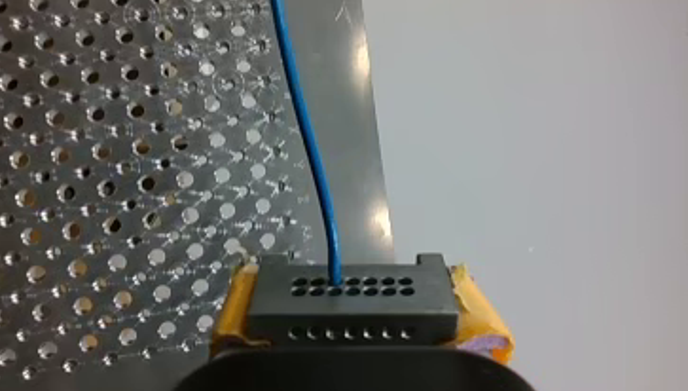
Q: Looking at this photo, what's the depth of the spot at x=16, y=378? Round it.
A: 29cm
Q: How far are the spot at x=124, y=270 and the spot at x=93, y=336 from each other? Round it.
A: 4cm
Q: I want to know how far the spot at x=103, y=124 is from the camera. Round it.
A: 30cm
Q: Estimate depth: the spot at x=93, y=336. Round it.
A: 30cm
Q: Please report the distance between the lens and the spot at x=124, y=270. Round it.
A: 30cm
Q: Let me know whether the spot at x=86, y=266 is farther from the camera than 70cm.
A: no
